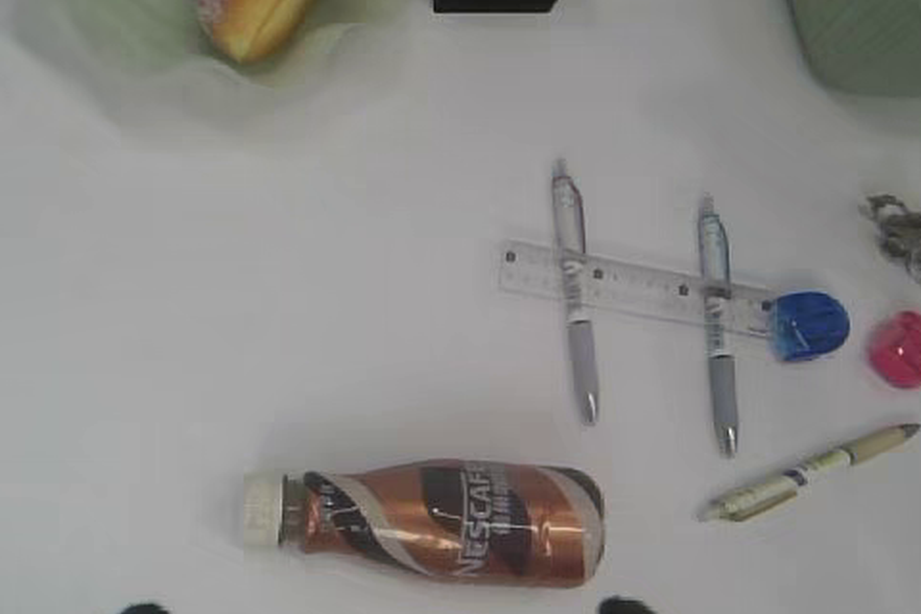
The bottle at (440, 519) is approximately 5 cm in width.
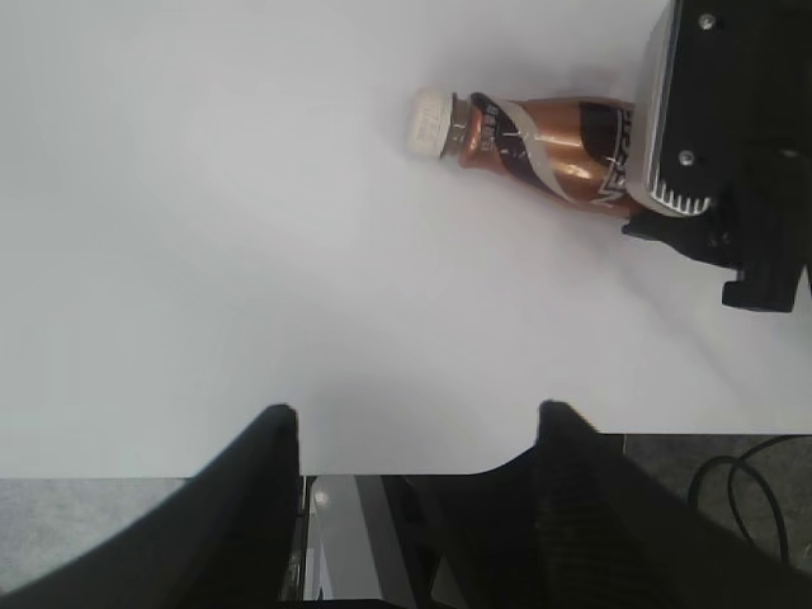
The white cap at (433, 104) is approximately 2 cm in width.
